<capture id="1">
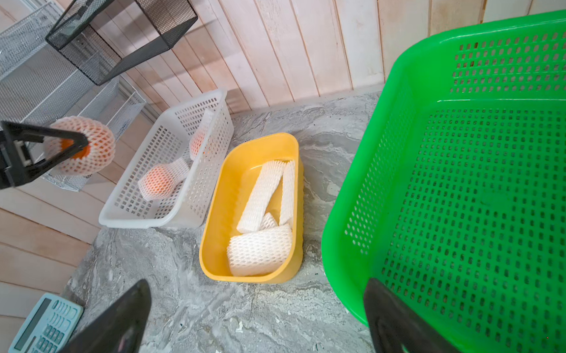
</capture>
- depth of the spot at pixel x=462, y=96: 14.3 in
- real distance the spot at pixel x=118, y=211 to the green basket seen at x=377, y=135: 22.0 in
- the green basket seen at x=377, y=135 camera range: 11.6 in
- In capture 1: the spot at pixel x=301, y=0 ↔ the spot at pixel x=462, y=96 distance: 12.2 in
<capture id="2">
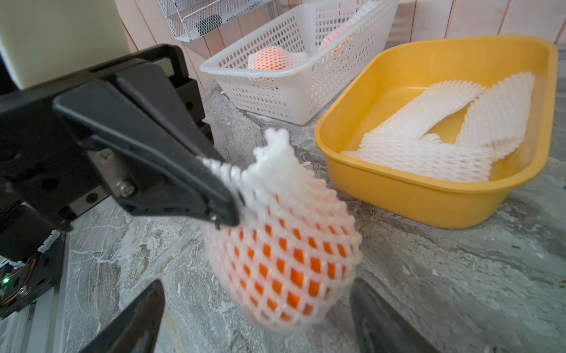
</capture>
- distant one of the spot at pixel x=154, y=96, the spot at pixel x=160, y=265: the spot at pixel x=160, y=265
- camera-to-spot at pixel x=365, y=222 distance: 9.1 in
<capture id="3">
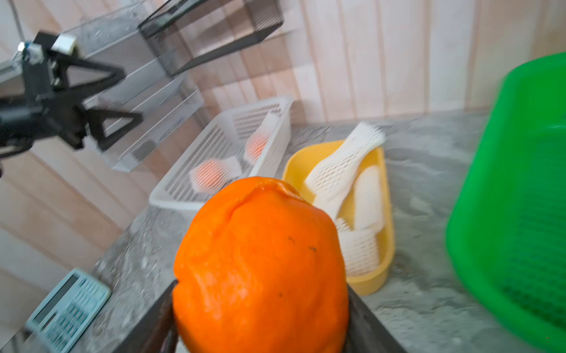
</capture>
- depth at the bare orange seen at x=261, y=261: 2.7 in
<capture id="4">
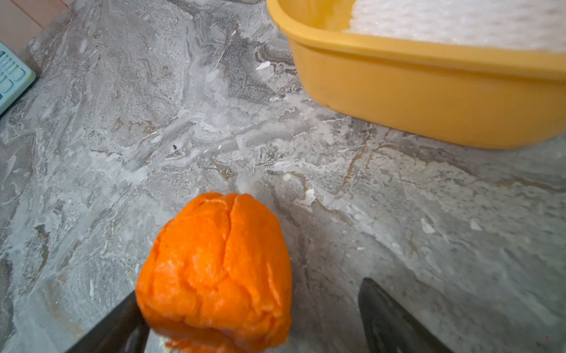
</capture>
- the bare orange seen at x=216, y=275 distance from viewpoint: 2.8 in
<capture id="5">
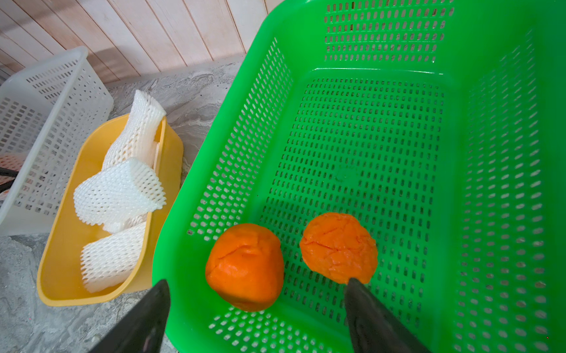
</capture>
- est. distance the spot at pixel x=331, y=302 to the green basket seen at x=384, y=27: 11.5 in
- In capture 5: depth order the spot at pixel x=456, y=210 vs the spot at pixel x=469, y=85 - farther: the spot at pixel x=469, y=85
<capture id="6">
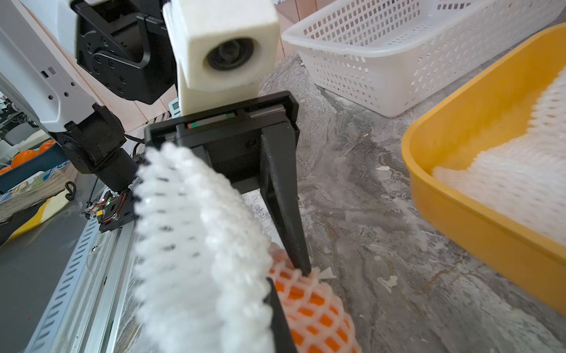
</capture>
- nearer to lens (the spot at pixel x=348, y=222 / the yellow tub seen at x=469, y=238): the yellow tub seen at x=469, y=238
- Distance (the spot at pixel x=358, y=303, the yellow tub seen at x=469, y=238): 3.5 in
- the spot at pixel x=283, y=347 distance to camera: 2.5 in
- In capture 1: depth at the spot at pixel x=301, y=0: 16.1 in
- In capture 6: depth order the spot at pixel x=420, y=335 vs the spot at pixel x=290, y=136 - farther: the spot at pixel x=420, y=335
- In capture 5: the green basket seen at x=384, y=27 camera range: 10.5 in
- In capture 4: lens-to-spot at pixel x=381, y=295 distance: 3.4 in
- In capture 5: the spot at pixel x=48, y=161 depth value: 12.0 in
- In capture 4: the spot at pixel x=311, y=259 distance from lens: 4.9 in
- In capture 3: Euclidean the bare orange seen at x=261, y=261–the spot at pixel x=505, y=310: 8.7 in
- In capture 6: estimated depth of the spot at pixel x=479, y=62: 12.5 in
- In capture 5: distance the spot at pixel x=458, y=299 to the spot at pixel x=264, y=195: 7.8 in
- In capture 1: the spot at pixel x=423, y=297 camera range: 10.6 in
